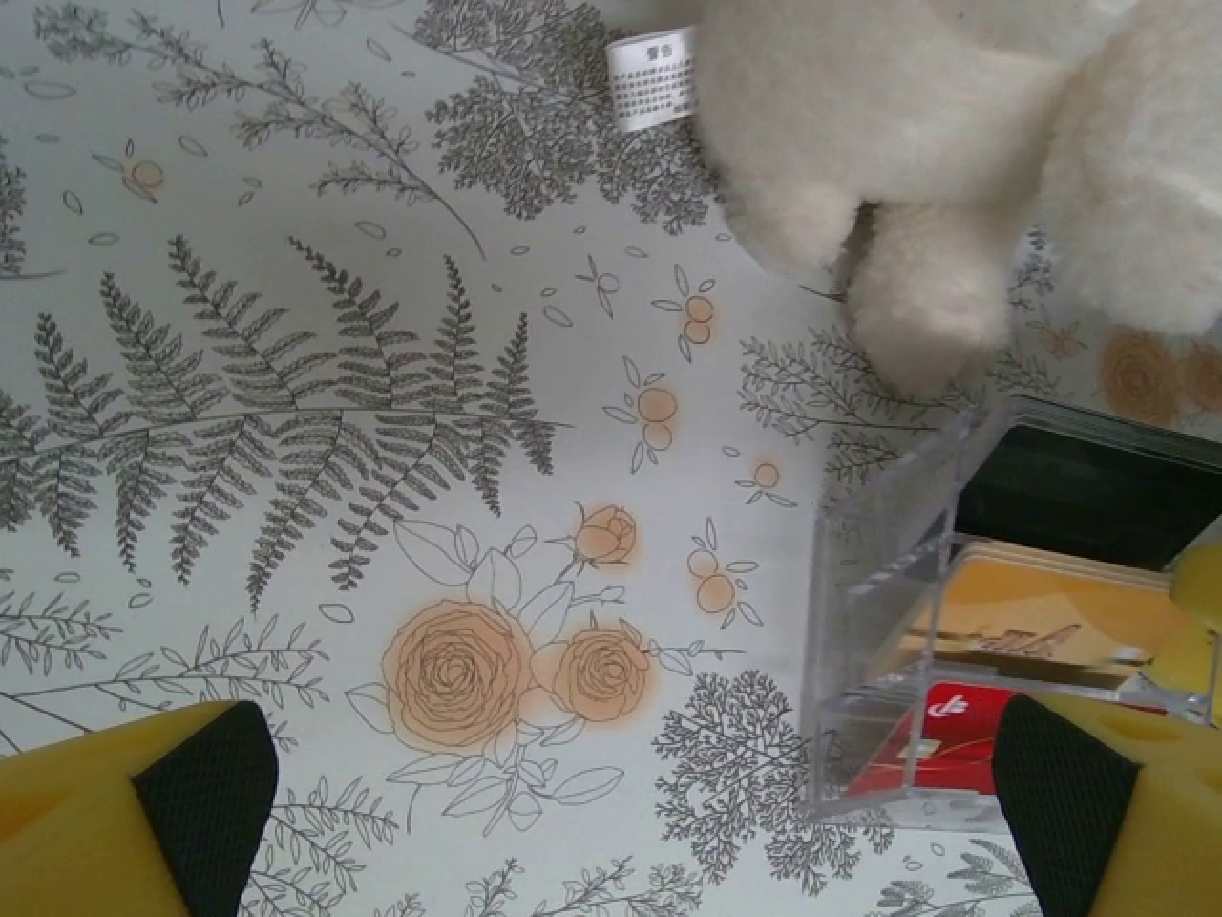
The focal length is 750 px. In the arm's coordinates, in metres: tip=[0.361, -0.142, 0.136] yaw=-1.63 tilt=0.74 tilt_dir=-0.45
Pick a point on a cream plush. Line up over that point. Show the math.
Cream plush: pixel (982, 119)
Going straight down, the gripper lands at: (486, 676)
Offset right in the image ≈ 0.105 m
Offset up in the image ≈ 0.133 m
Image right, in the arm's axes = (cos(yaw), sin(yaw)) = (cos(-1.63), sin(-1.63)) = (-0.059, -0.998)
Image up, in the arm's axes = (-sin(yaw), cos(yaw)) = (0.998, -0.059)
Move = offset right · image right + offset up · image up = 0.105 · (-0.059, -0.998) + 0.133 · (0.998, -0.059) = (0.127, -0.113) m
New position = tip + move = (0.361, -0.142) + (0.127, -0.113) = (0.488, -0.255) m
Distance to move = √(0.127² + (-0.113)²) = 0.170 m
Lined up before the move (within 0.02 m)? 0.170 ≥ 0.02, so no
